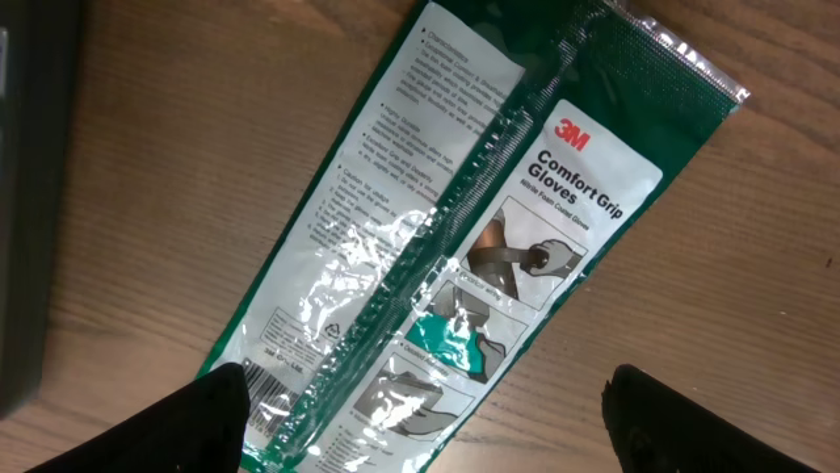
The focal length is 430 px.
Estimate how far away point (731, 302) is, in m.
0.214
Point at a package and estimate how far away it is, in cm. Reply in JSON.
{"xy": [541, 107], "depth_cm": 17.9}
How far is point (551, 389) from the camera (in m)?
0.233
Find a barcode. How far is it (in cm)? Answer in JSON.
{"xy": [272, 396], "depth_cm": 22.4}
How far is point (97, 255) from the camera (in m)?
0.222
